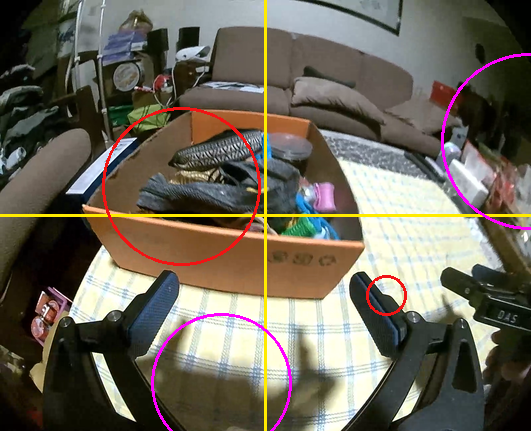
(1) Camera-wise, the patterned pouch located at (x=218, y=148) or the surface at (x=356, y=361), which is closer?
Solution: surface at (x=356, y=361)
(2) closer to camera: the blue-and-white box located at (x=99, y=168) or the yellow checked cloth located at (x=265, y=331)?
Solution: yellow checked cloth
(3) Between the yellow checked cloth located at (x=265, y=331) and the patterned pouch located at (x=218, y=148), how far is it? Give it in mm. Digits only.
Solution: 216
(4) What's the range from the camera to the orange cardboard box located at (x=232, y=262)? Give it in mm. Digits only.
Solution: 152
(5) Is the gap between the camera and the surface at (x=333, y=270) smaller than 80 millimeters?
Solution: nope
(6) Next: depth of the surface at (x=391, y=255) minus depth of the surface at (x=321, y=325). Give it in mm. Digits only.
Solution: 77
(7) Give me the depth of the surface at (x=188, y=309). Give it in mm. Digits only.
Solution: 174
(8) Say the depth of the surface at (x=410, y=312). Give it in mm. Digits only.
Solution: 62
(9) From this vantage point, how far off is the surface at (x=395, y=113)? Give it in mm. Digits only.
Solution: 1279
